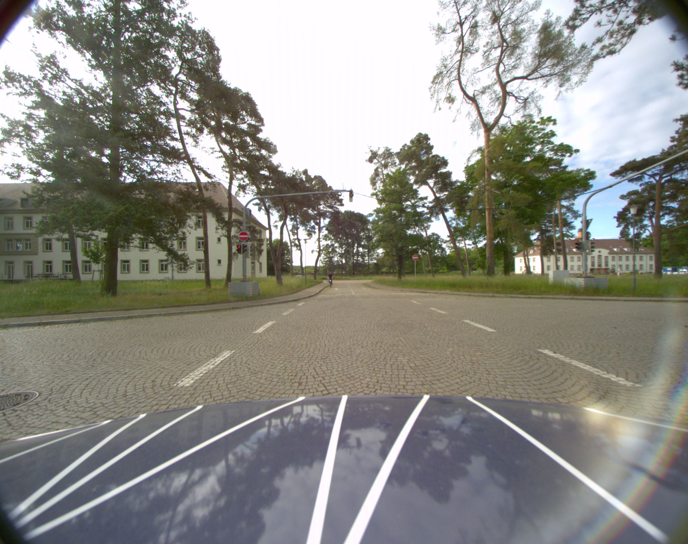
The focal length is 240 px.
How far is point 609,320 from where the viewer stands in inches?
326

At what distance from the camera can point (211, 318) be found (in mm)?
9713

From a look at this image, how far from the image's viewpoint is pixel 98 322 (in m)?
8.85

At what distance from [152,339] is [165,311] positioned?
5.56 meters

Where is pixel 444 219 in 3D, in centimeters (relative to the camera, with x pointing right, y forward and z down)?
(1165, 2822, -647)

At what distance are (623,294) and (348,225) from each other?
31.8 m

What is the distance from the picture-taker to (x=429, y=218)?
27652 millimetres

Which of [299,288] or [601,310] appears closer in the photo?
[601,310]

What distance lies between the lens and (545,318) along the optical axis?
867 centimetres

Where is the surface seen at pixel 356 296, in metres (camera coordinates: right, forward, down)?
(0.79, 17.68, 1.59)

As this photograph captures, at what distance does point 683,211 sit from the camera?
63.5 feet

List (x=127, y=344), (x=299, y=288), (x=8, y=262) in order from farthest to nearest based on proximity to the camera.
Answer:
(x=8, y=262) → (x=299, y=288) → (x=127, y=344)

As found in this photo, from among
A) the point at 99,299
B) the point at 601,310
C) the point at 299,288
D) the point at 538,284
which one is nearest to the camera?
the point at 601,310

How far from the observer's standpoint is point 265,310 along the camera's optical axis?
11.6 m

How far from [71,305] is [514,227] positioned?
2737 centimetres

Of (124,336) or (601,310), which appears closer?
(124,336)

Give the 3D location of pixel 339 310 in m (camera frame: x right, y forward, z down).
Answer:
(-0.27, 10.78, 1.60)

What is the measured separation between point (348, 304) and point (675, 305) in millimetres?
16325

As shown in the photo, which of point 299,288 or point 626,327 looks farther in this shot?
point 299,288

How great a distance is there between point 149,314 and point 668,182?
41.5 meters

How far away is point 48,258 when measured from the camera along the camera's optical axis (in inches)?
1496

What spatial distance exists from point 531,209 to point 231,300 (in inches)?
1257

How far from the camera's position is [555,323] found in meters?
7.94
